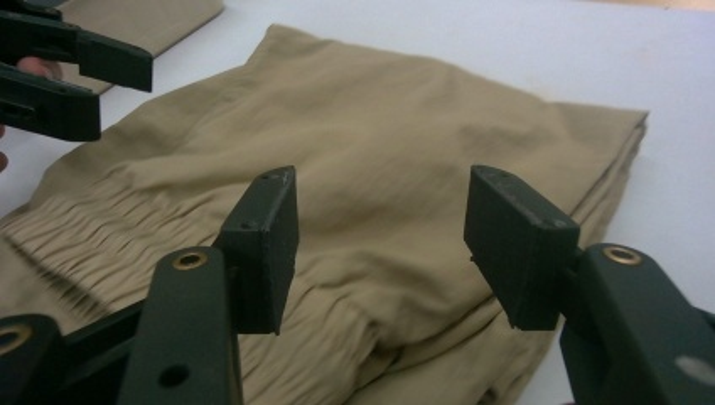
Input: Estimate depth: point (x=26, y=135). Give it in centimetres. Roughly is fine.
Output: The z-distance from the camera to point (x=26, y=135) is 32 cm.
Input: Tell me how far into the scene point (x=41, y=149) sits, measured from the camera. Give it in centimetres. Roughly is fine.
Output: Seen from the camera, point (x=41, y=149) lies at a depth of 31 cm.
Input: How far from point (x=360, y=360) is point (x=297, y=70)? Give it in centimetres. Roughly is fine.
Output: The real-world distance between point (x=297, y=70) and point (x=360, y=360) is approximately 22 cm.
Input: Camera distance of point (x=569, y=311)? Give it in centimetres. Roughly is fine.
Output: In camera coordinates, point (x=569, y=311) has a depth of 7 cm.
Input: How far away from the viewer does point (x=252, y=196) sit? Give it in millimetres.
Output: The estimated depth of point (x=252, y=196) from the camera is 90 mm.
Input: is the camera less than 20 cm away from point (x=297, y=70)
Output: No
